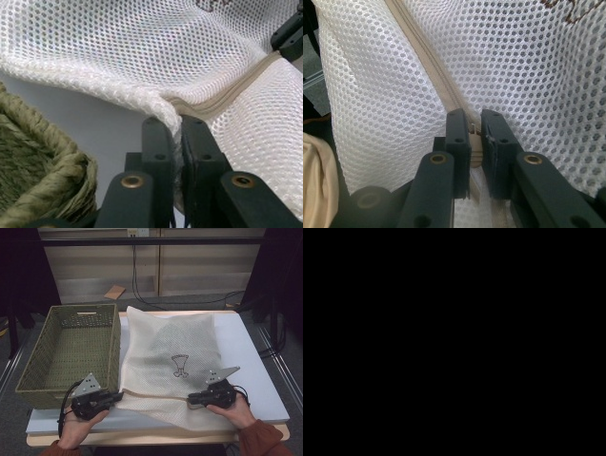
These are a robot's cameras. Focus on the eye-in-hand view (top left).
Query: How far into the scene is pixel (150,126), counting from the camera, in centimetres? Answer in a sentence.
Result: From the viewpoint of this photo, pixel (150,126) is 9.9 centimetres away.
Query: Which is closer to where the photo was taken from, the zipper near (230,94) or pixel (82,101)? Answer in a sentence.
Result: Comparing the zipper near (230,94) with pixel (82,101), the nearer to the camera is the zipper near (230,94).
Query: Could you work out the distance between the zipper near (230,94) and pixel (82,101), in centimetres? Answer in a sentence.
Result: The direct distance between the zipper near (230,94) and pixel (82,101) works out to 13.0 centimetres.
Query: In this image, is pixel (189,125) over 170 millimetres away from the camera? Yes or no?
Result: No
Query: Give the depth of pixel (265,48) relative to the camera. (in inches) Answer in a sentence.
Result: Relative to the camera, pixel (265,48) sits at a depth of 10.5 inches.
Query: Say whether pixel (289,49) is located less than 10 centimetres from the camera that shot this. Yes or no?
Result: No
